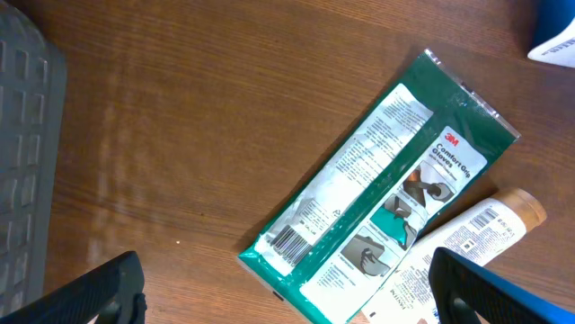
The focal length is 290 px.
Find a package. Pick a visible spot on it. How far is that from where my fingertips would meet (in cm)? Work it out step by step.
Where the fingertips would meet: at (285, 265), depth ≈ 9.5 cm
Package: at (429, 136), depth ≈ 31.9 cm
Forward = object depth - fingertip depth = 31.9 - 9.5 = 22.4 cm
Right of the fingertips ≈ 15.6 cm
Down from the fingertips ≈ -6.2 cm
Straight-line distance = √(forward² + right² + down²) = √(22.4² + 15.6² + (-6.2)²) = 28.0 cm
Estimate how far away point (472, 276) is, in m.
0.08
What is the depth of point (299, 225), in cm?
32.0
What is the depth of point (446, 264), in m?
0.09
